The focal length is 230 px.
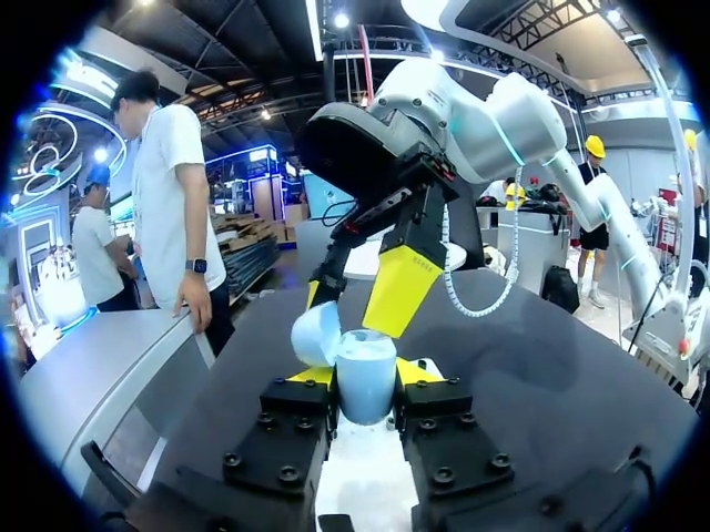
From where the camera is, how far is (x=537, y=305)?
40.1cm

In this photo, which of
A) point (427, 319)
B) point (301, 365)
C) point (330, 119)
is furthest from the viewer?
point (427, 319)

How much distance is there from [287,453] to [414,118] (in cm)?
24.9

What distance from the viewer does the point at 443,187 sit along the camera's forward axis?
0.125 metres

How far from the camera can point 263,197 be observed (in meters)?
4.998

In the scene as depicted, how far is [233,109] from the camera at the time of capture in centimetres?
396.7

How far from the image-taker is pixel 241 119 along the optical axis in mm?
4358

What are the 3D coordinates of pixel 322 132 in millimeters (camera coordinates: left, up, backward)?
(31, 99, -143)

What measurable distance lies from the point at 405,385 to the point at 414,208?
0.282ft

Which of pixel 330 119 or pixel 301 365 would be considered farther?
pixel 301 365

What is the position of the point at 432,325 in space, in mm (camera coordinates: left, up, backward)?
(-118, -96, -397)

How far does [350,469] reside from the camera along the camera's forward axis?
0.147 meters

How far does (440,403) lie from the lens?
0.070 metres

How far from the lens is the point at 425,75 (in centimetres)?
19.8

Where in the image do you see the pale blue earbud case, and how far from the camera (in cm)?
[366,388], 8.7 cm

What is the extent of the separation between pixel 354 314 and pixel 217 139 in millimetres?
7008

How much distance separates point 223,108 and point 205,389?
6.357 m

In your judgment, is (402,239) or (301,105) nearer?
(402,239)
